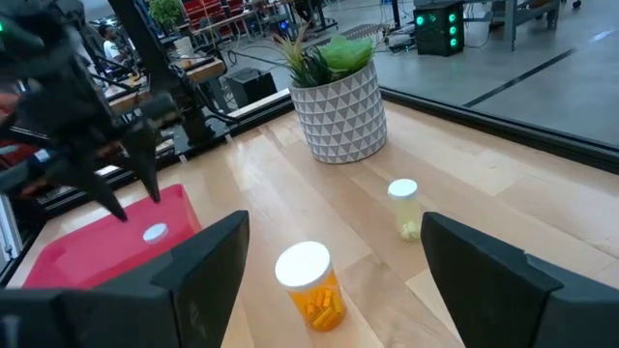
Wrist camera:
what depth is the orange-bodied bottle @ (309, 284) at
~0.23 m.
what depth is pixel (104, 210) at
~0.60 m.
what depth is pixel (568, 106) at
~2.14 m.
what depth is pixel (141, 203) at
~0.42 m.
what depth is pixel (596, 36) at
~3.01 m.
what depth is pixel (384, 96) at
~0.65 m.
